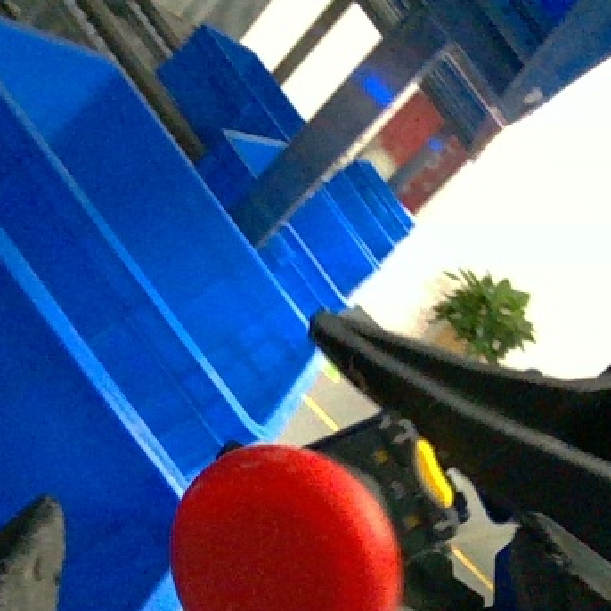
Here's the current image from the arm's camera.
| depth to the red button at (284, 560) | 12 centimetres. |
